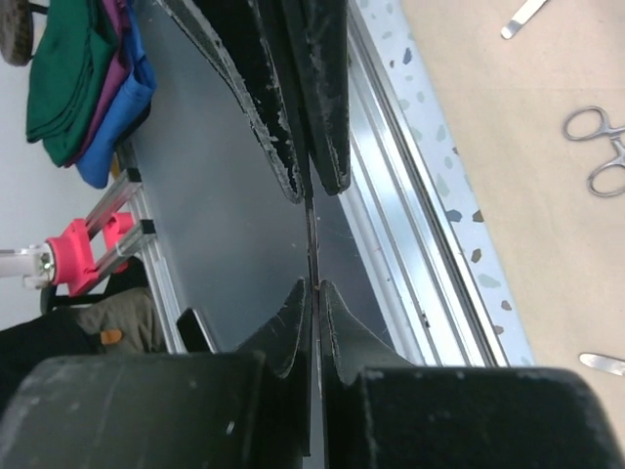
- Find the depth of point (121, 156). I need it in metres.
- Somewhere near 0.773 metres.
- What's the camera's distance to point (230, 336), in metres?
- The depth is 0.610 metres.
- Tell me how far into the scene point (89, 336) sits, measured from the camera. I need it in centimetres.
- About 86.5 centimetres from the camera.
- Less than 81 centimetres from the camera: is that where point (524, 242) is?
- yes
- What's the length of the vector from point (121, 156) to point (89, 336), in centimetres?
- roughly 41.7 centimetres
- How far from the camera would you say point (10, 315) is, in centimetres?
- That's 168.2 centimetres.
